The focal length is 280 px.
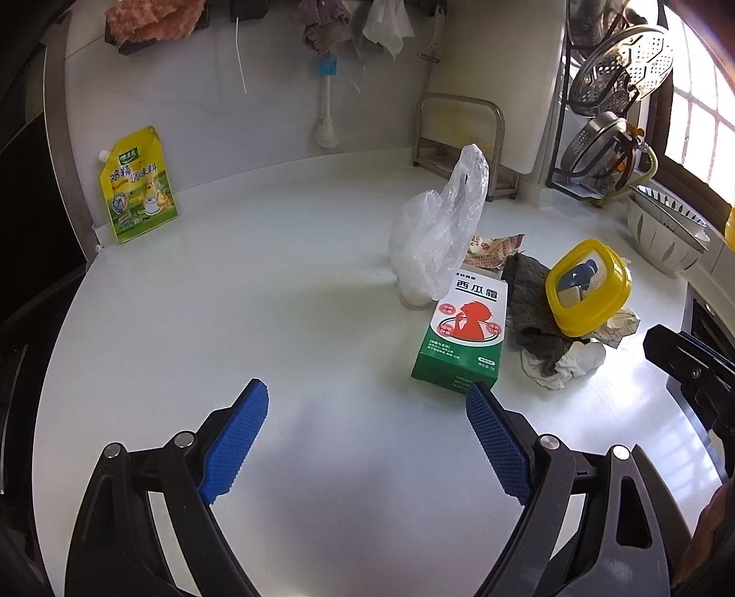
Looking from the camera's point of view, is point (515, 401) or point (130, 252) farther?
point (130, 252)

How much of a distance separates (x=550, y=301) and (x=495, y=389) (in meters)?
0.08

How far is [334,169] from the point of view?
48.4 cm

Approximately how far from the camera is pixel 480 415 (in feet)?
0.32

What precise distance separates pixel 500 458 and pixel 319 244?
26.8cm

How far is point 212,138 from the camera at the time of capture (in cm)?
35.3

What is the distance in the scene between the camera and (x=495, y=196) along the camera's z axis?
1.357 ft

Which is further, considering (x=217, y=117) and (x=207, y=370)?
(x=217, y=117)

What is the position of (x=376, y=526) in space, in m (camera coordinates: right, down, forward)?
(0.004, 0.110, 0.110)

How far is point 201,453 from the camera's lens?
2.54 inches

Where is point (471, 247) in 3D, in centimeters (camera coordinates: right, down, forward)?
(10.1, -5.9, 25.9)

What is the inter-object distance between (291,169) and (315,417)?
443mm

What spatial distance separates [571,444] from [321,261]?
266 millimetres

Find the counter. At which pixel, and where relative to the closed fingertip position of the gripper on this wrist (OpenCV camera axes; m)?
[229,321], offset (-0.114, -0.023, 0.082)

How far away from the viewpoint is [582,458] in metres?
0.06

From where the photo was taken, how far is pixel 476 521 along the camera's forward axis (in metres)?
0.11

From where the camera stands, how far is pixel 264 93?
34.3cm

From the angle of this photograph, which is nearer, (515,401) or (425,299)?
(515,401)
